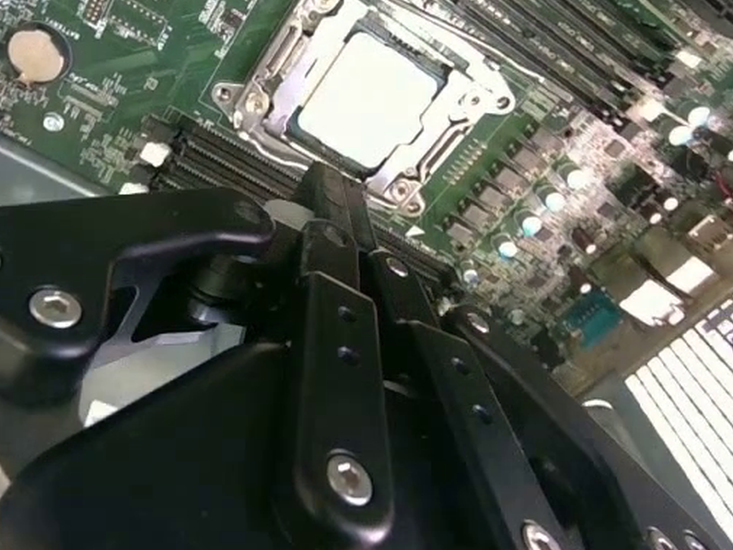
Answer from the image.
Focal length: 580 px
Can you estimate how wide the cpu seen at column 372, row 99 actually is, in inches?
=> 1.7
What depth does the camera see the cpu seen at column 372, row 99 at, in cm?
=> 21.9
